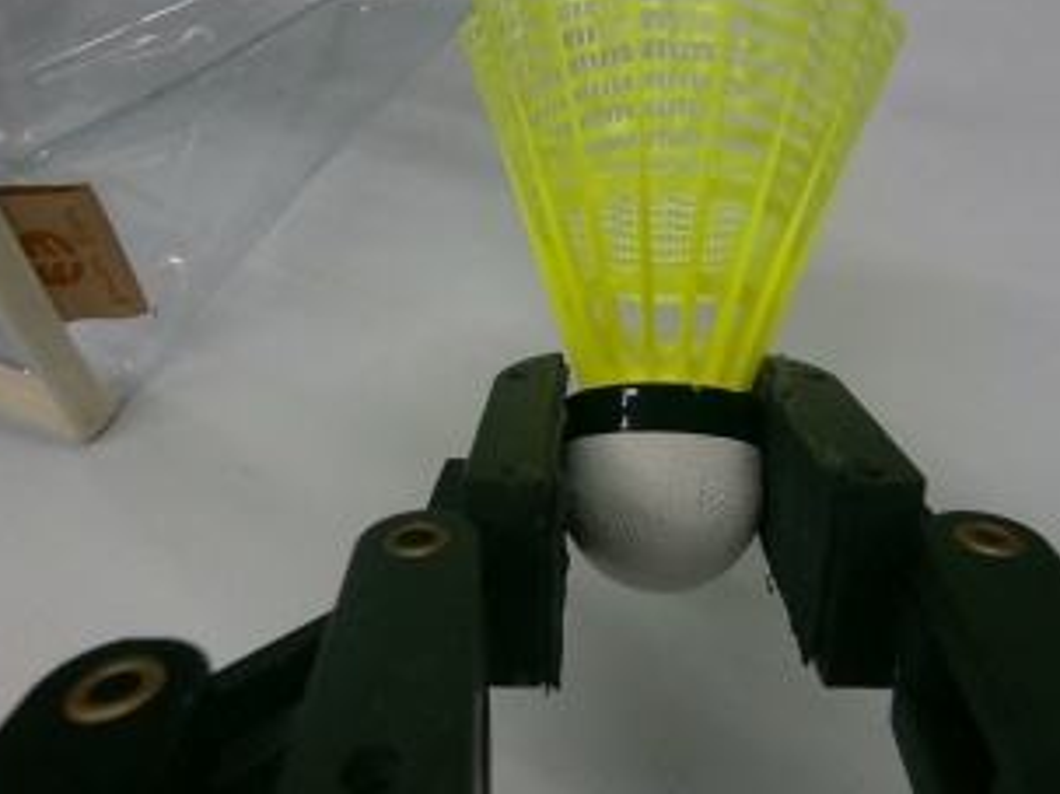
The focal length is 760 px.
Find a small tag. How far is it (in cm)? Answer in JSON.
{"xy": [61, 222], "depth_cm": 14.9}
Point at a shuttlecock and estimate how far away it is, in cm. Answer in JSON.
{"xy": [683, 68], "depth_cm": 7.5}
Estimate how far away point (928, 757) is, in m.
0.063
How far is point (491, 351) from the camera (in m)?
0.178
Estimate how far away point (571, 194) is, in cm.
8.3
